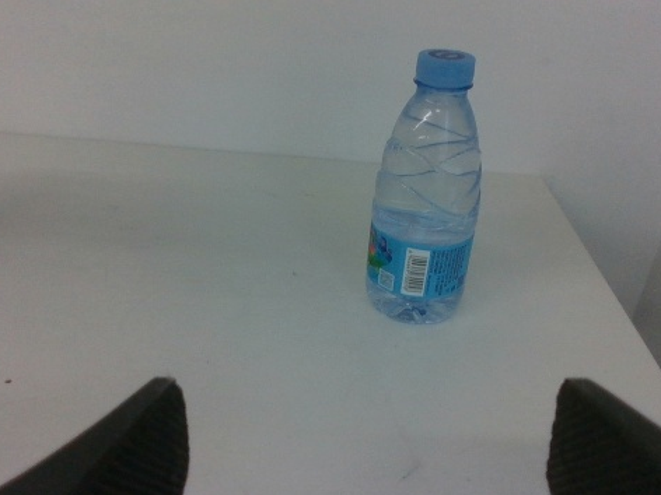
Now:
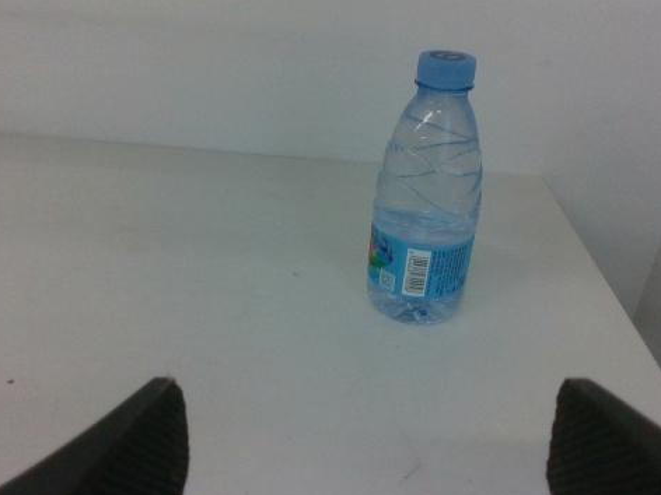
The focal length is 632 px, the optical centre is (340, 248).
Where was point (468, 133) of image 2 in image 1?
[467, 132]
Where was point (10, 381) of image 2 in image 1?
[8, 380]
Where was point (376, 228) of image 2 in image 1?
[374, 228]
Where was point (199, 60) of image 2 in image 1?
[198, 59]
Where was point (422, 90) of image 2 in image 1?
[421, 89]
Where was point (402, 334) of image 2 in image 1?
[401, 334]
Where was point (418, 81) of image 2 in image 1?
[416, 80]
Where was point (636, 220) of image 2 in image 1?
[636, 219]
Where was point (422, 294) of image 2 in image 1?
[421, 293]
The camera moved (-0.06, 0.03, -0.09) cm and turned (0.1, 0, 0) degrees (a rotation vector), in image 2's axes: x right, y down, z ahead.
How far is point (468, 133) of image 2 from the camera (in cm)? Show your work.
Same point in image 1: (467, 132)
Lens distortion: small
Corrected for the turn = (467, 132) rotated by (-0.1, 0, 0) degrees = (467, 133)
Parallax in x = 467 - 468 = -1 px, too small to triangulate
Depth by eye ≈ 36.6 cm
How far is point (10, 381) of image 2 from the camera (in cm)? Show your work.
Same point in image 1: (8, 380)
Lens distortion: small
Corrected for the turn = (8, 380) rotated by (-0.1, 0, 0) degrees = (8, 381)
Parallax in x = 8 - 10 = -2 px, too small to triangulate
Depth by eye ≈ 34.1 cm
